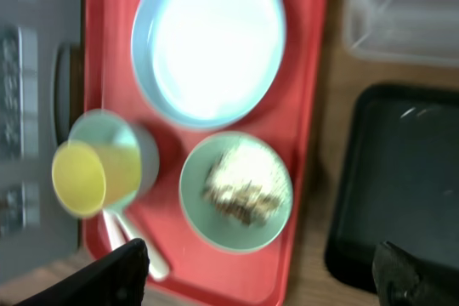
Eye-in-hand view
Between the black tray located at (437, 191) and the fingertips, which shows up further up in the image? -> the black tray located at (437, 191)
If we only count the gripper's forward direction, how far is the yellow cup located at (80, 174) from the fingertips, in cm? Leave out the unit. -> 19.2
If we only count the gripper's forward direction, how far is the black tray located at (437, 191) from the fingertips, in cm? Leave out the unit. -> 14.4
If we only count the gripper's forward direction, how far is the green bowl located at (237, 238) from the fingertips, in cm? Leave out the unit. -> 16.4
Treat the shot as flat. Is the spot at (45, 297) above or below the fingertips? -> below
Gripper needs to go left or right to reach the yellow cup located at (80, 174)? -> left
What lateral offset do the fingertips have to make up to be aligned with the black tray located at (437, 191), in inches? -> right: 6.4
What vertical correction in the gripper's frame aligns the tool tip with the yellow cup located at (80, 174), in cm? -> down: 7.7
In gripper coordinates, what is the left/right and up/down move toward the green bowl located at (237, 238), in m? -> left: 0.026; down: 0.140
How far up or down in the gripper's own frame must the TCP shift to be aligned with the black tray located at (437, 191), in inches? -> down: 2.6
